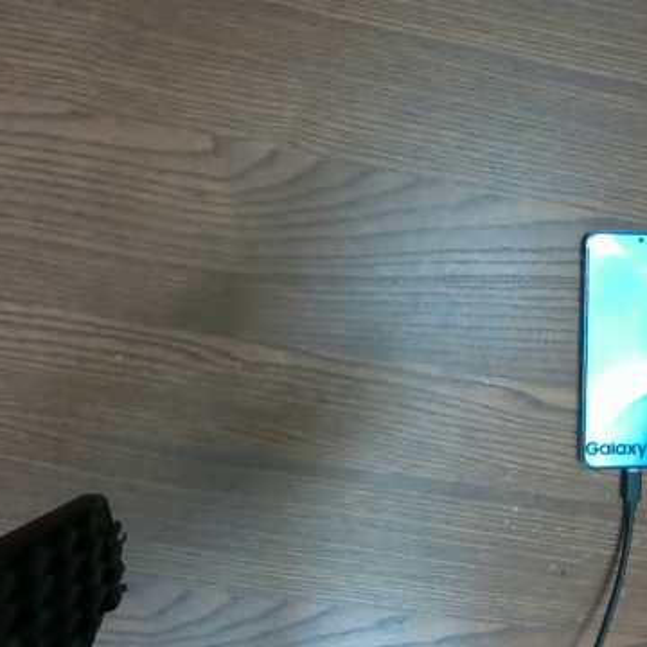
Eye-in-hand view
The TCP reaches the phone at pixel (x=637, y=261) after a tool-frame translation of 15.4 centimetres right, 6.0 centimetres down and 29.5 centimetres forward.
